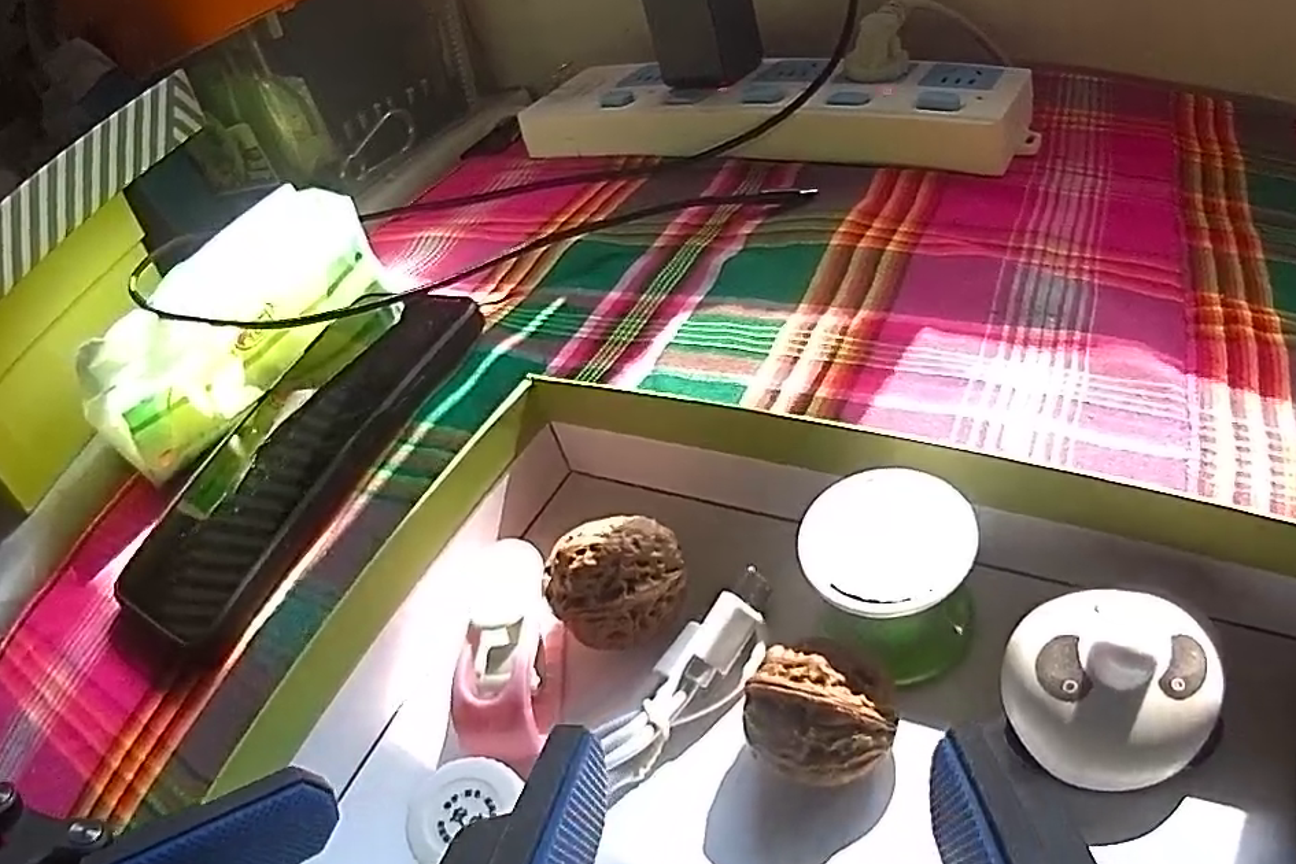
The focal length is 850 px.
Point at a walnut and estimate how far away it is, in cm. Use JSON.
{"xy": [616, 576], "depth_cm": 17.5}
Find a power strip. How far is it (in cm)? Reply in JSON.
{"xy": [952, 118], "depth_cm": 30.5}
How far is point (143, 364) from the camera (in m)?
0.261
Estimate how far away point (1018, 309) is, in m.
0.248
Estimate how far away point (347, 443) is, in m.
0.248
